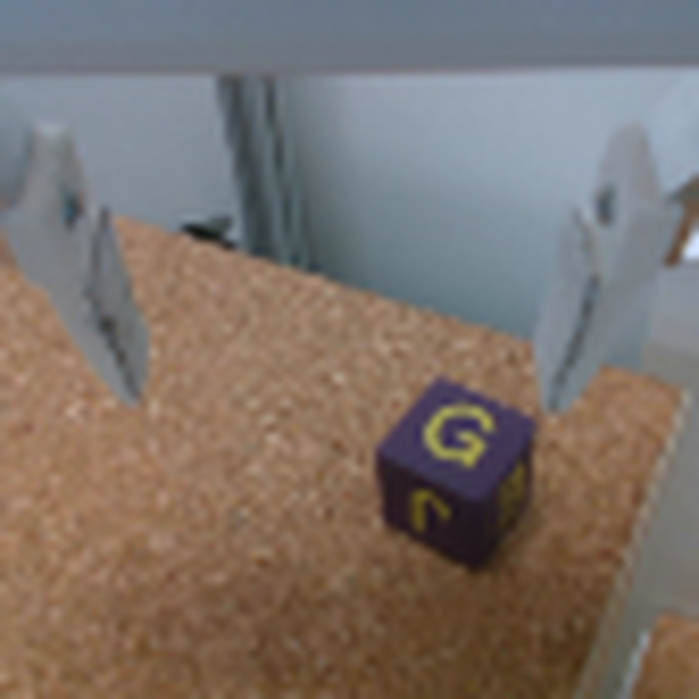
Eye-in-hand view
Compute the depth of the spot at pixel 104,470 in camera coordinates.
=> Approximately 29.3 centimetres
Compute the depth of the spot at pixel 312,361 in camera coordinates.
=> Approximately 32.2 centimetres
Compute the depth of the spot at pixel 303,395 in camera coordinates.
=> Approximately 31.0 centimetres
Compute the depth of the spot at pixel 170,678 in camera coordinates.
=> Approximately 24.1 centimetres
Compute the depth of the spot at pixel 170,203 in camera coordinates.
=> Approximately 83.2 centimetres
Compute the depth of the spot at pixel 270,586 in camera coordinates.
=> Approximately 25.8 centimetres
